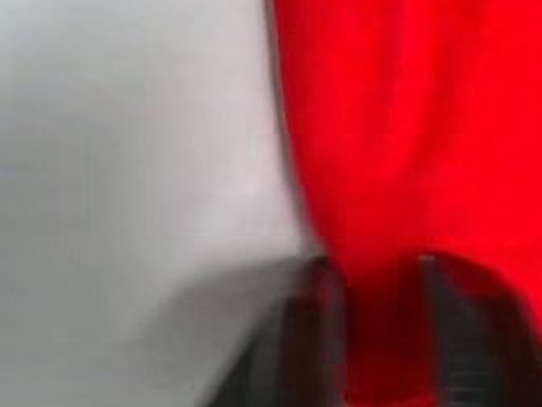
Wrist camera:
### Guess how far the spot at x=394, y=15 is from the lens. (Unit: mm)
About 102 millimeters

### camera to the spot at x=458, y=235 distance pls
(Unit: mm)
About 99 millimeters

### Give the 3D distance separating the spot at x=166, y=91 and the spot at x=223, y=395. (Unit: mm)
About 55 millimeters

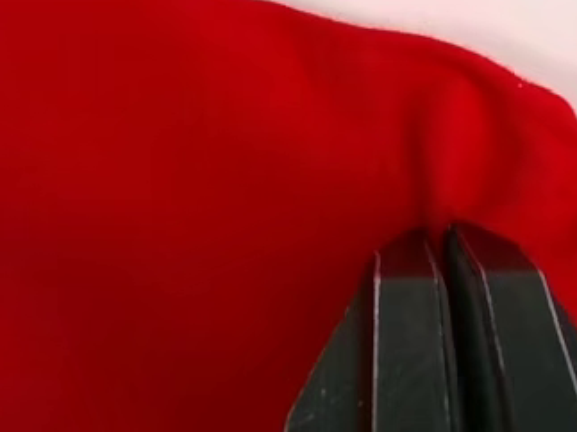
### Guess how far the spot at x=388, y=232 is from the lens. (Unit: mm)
About 101 millimeters

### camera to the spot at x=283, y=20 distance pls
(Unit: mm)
About 107 millimeters

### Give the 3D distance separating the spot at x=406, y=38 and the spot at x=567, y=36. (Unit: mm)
About 25 millimeters

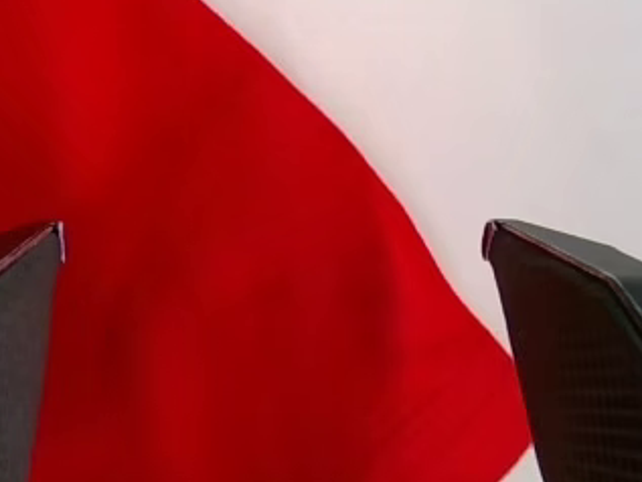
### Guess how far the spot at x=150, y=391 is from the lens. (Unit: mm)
About 106 millimeters

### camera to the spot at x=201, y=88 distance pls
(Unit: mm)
About 126 millimeters

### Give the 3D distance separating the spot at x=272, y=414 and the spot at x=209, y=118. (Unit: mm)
About 47 millimeters

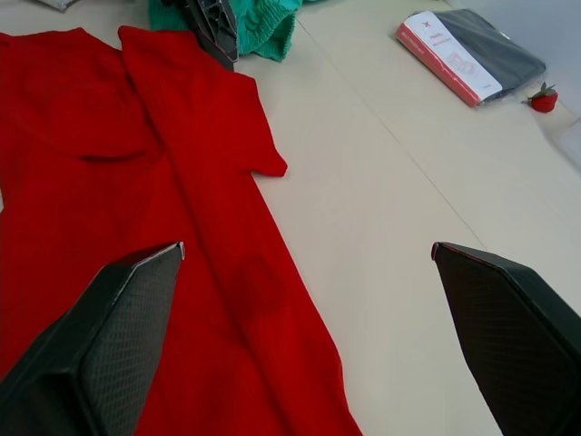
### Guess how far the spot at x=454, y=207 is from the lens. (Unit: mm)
About 338 millimeters

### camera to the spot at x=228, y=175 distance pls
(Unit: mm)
About 261 millimeters

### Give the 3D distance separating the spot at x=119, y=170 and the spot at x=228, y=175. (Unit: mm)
About 73 millimeters

